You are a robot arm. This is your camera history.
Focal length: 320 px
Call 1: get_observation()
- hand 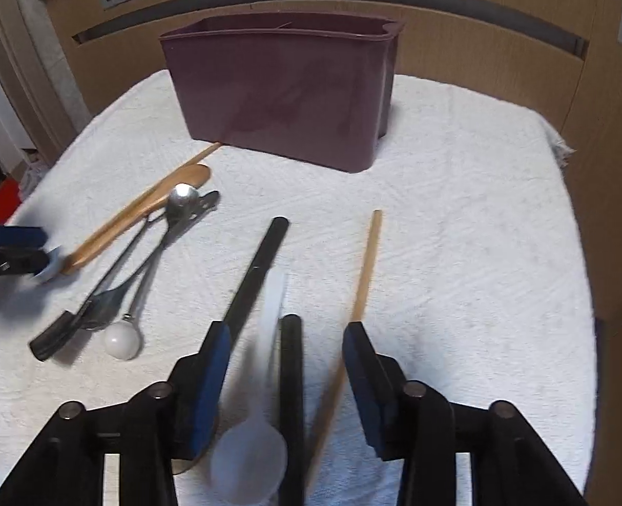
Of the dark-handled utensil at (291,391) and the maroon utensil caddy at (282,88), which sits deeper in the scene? maroon utensil caddy
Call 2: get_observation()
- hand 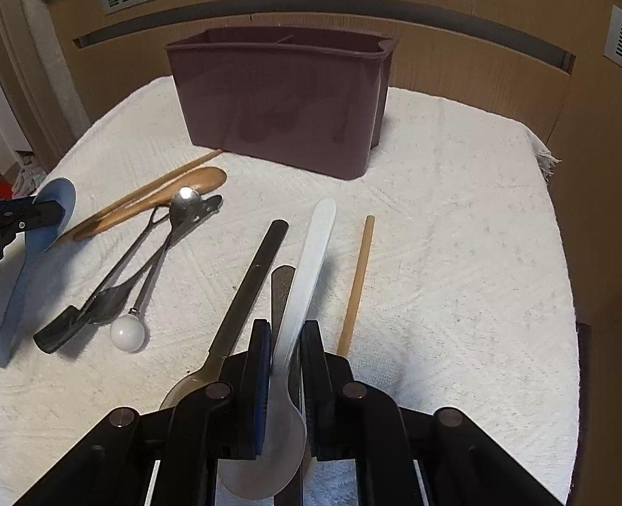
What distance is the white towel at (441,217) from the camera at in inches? 8.8
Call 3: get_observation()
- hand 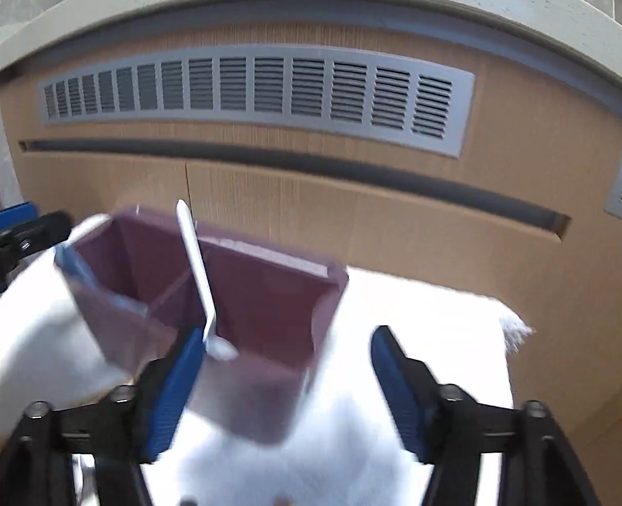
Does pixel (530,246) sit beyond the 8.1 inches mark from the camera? Yes.
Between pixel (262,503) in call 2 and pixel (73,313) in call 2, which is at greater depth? pixel (73,313) in call 2
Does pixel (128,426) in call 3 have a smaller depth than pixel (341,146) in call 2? Yes.
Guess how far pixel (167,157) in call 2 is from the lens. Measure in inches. 11.0
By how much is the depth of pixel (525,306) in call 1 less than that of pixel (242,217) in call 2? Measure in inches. 2.7
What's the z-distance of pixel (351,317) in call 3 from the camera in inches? 11.7
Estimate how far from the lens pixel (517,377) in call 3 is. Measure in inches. 15.7
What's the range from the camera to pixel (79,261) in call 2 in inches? 8.0
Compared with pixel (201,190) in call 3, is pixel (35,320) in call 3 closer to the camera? Yes.
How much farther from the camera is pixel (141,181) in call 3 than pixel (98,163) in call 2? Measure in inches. 3.4
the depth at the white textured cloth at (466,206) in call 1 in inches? 8.2
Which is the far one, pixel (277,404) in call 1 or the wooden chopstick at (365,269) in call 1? wooden chopstick at (365,269) in call 1
